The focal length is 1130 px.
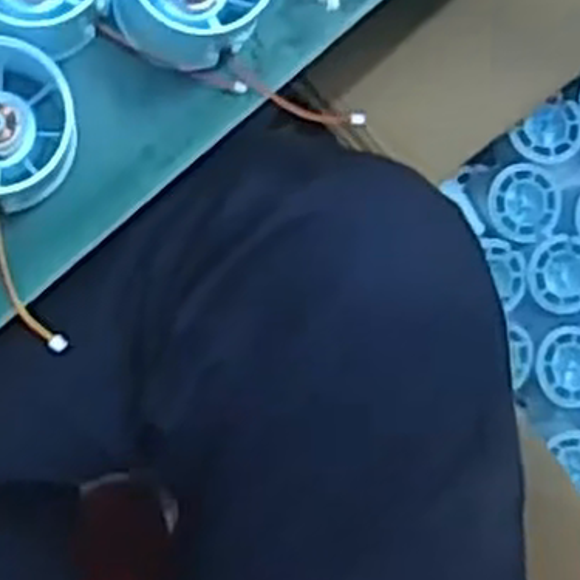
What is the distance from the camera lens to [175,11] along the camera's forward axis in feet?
1.283

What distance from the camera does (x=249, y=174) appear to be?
17.20 inches

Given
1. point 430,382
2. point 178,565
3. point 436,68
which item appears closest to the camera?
point 430,382

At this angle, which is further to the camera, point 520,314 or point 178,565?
point 520,314

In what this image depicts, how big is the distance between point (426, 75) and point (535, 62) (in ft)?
0.267

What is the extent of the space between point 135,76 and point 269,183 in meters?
0.066

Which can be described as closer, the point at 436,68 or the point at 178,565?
the point at 178,565

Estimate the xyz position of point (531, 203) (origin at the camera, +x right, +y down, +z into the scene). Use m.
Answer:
(0.174, -0.064, 0.833)

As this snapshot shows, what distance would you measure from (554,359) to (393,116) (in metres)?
0.214

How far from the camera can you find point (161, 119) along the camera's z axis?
1.342 feet

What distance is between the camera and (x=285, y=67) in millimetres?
421

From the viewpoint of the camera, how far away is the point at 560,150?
843 millimetres

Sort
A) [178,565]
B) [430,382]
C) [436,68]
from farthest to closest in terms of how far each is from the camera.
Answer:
[436,68] → [178,565] → [430,382]

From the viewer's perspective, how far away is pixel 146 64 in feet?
1.341

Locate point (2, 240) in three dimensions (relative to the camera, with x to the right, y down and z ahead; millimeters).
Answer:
(-102, -17, 393)

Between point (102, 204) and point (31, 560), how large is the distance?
22.7 cm

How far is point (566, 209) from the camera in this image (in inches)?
32.93

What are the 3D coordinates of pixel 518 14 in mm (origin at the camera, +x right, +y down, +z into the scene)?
(155, -187, 766)

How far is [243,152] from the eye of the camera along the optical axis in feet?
1.450

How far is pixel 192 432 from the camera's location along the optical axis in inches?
18.18

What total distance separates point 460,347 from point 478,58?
0.388 meters

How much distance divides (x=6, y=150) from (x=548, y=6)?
49.9 cm
